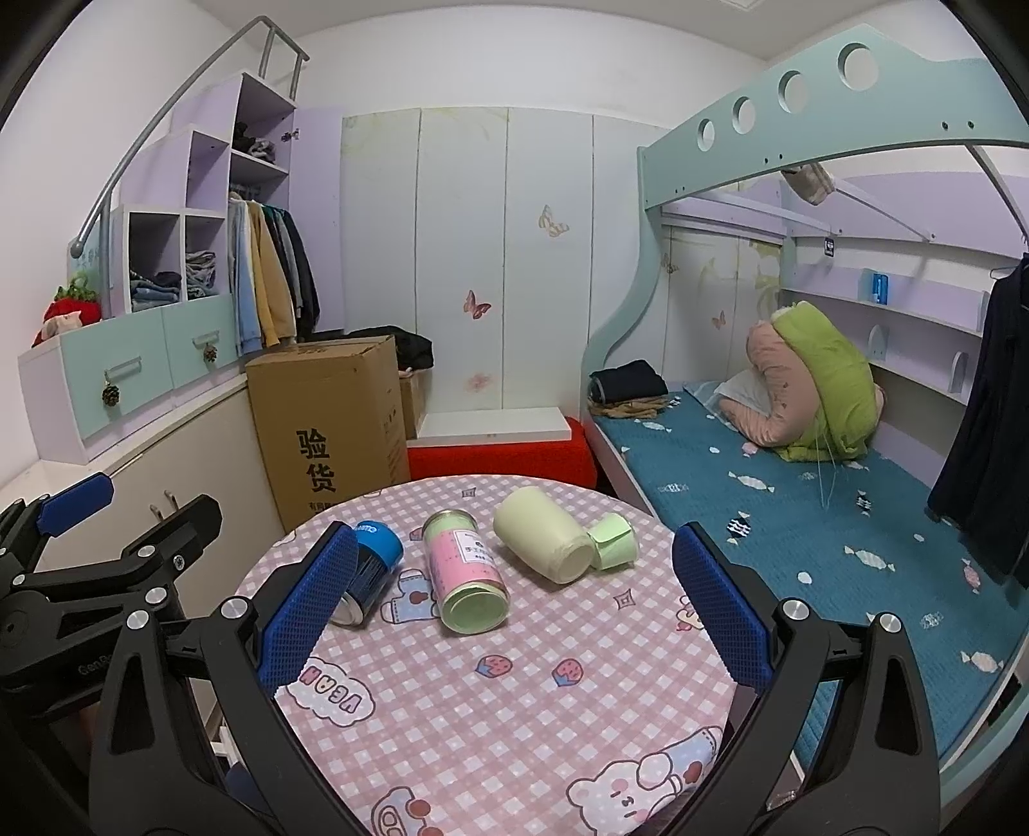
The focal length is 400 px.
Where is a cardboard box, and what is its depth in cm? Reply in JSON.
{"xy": [412, 387], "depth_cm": 154.5}
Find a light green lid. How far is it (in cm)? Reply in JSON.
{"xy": [473, 608], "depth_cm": 33.3}
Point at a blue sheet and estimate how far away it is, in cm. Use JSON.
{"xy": [837, 576], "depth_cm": 64.9}
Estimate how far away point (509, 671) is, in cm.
30.3
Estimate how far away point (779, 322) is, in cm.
134.6
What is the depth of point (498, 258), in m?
1.675
